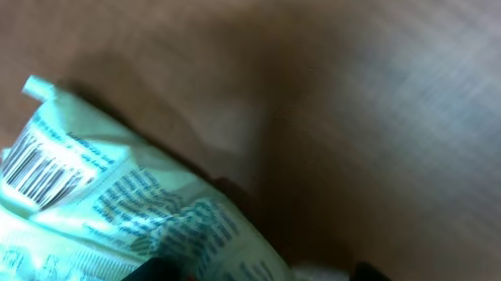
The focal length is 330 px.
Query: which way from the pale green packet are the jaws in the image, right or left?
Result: Right.
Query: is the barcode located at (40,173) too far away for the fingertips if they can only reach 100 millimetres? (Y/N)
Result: N.
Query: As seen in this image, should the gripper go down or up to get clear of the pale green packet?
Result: Down.
